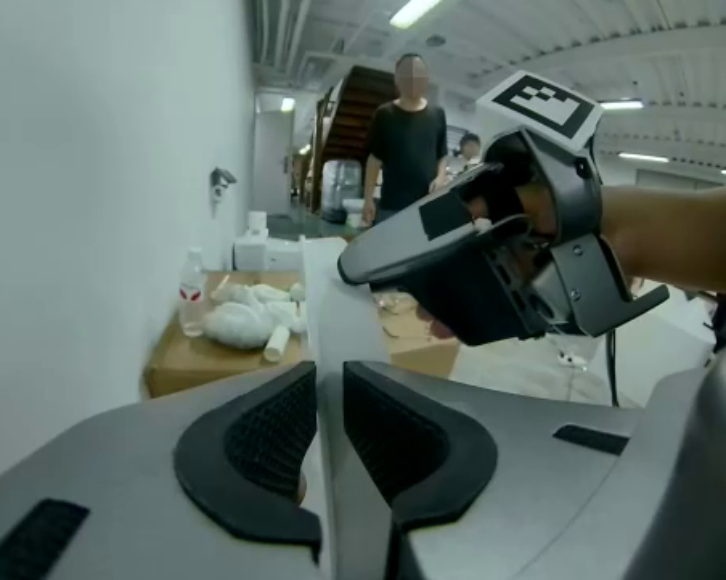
Which is farther out, the point at column 283, row 84 or the point at column 283, row 264?
[1] the point at column 283, row 264
[2] the point at column 283, row 84
2
Camera-to-point at column 142, row 245 range?
[1] 0.4 m
[2] 0.8 m
[3] 0.6 m
[4] 1.2 m
1
If I'm looking through this camera, how far away is the point at column 270, row 140?
[1] 3.6 m
[2] 1.9 m
1
